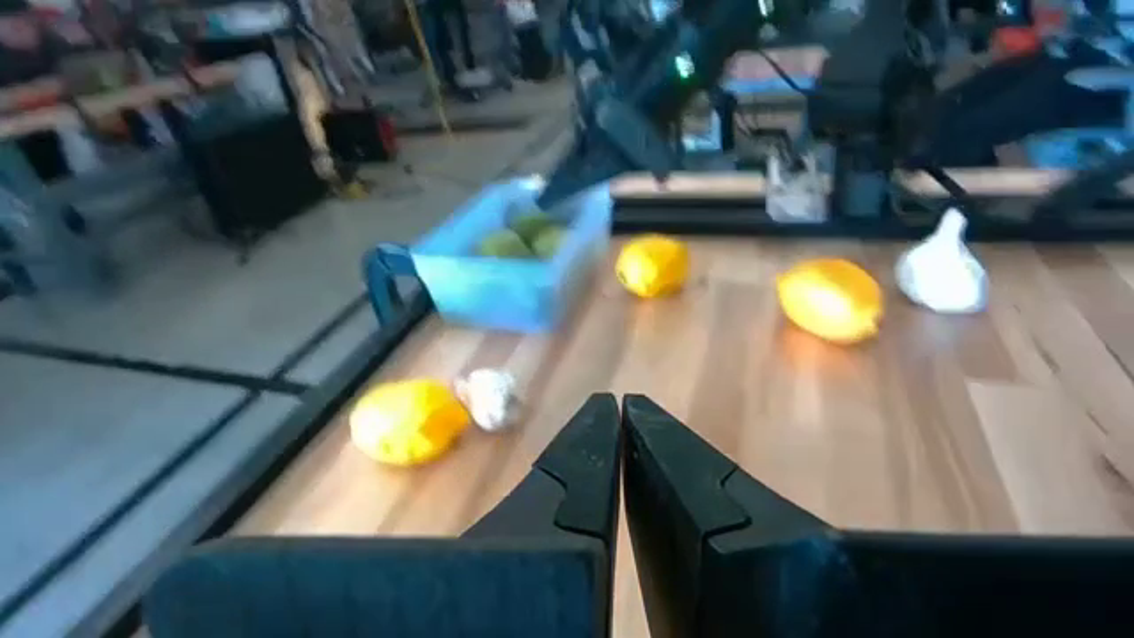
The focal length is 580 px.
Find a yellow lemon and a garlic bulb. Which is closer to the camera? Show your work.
Yellow lemon: pixel (411, 417), depth ~ 34.2 cm
Garlic bulb: pixel (943, 280), depth ~ 41.7 cm
Comparison: 34.2 < 41.7
Answer: yellow lemon
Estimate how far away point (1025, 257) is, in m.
0.47
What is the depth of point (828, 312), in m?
0.40
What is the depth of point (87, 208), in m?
3.18
